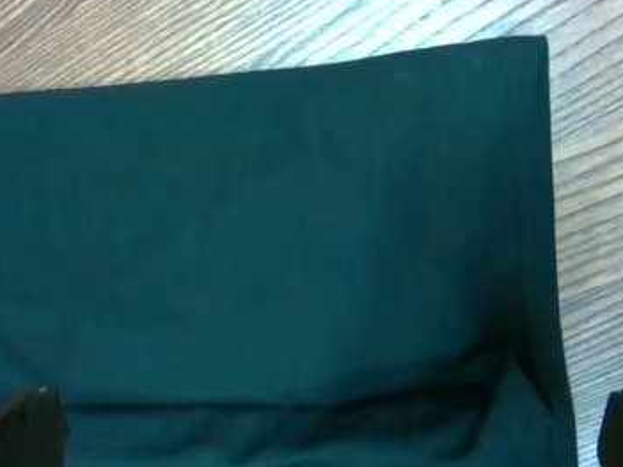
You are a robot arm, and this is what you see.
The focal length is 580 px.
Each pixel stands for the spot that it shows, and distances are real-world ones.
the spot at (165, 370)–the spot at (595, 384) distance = 239 millimeters
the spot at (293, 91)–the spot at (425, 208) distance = 96 millimeters
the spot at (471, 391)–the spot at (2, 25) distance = 351 millimeters
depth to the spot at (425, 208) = 302 millimeters
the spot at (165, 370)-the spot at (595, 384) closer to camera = the spot at (595, 384)
